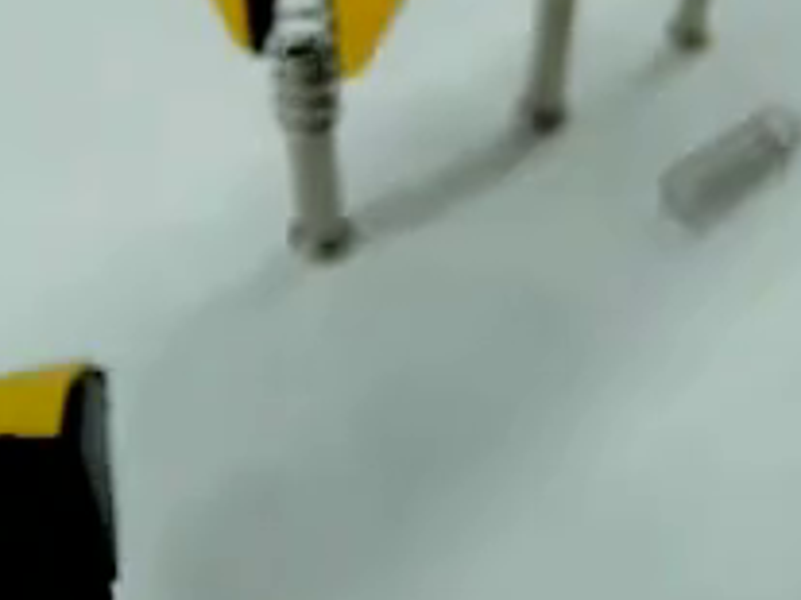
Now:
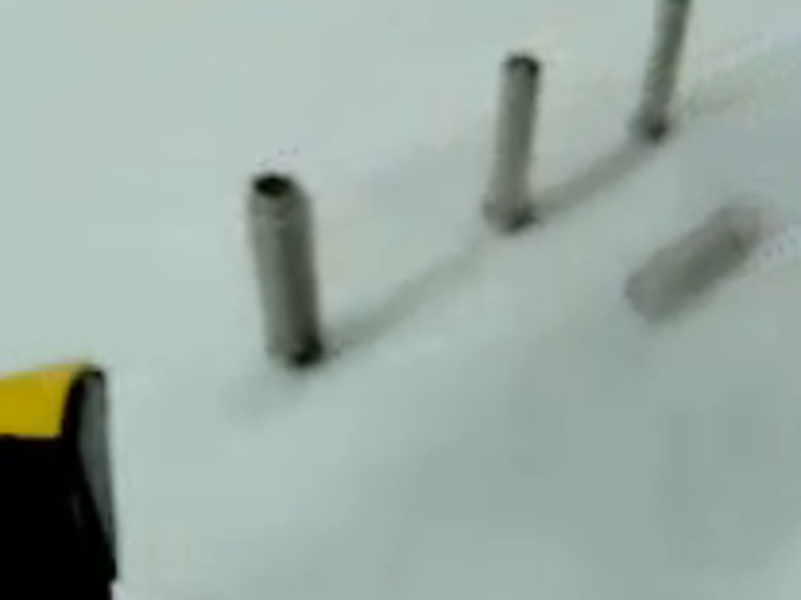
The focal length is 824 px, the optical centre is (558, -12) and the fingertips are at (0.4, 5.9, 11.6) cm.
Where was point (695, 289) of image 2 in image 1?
[730, 199]
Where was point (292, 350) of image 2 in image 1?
[317, 235]
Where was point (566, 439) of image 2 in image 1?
[598, 345]
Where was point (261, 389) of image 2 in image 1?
[281, 280]
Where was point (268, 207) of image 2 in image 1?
[297, 79]
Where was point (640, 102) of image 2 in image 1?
[677, 7]
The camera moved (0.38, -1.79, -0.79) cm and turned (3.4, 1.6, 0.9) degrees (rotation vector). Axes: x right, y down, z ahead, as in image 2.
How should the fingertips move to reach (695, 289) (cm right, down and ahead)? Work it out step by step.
Match in image 1: (730, 199)
Lens distortion: too large to triangulate
Estimated depth ≈ 23.5 cm
Right of the camera ≈ 4.1 cm
Down from the camera ≈ 9.1 cm
Offset = (right, down, depth) − fingertips = (4.1, 9.1, 23.5) − (0.4, 5.9, 11.6) = (3.7, 3.2, 11.9) cm
If I closed now, would that point be between the fingertips? no
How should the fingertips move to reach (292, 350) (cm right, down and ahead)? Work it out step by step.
Match in image 1: (317, 235)
Lens distortion: too large to triangulate
Estimated depth ≈ 18.8 cm
Right of the camera ≈ -6.8 cm
Down from the camera ≈ 9.2 cm
Offset = (right, down, depth) − fingertips = (-6.8, 9.2, 18.8) − (0.4, 5.9, 11.6) = (-7.2, 3.3, 7.2) cm
If I closed now, would that point be between the fingertips? no
